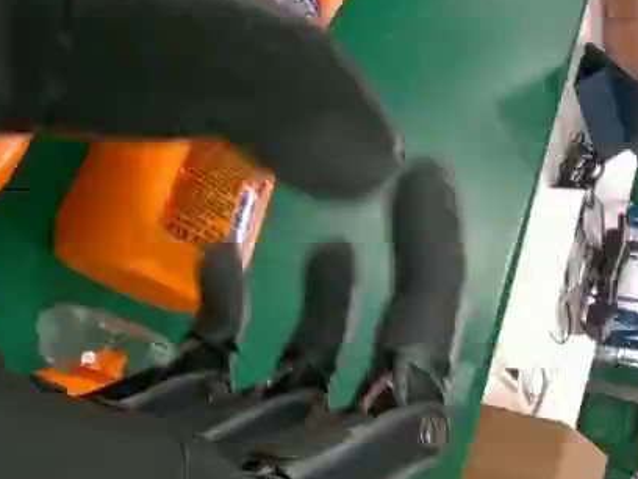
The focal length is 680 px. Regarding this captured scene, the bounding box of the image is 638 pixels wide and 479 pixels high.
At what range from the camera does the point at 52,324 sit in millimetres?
328

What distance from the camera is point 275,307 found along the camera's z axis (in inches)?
18.54

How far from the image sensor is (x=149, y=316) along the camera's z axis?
0.380 meters

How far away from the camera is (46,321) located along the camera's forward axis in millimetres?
326

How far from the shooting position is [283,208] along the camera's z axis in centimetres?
46.5

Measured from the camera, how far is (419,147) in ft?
2.011

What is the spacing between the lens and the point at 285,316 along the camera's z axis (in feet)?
1.576
